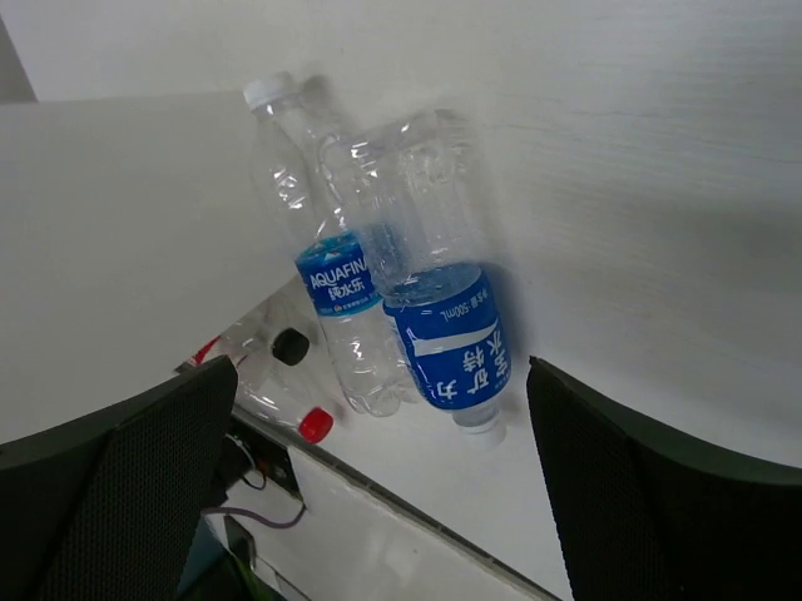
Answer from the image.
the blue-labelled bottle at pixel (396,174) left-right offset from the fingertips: right: 0.2 cm
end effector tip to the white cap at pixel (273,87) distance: 20.8 cm
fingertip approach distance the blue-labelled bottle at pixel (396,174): 17.6 cm
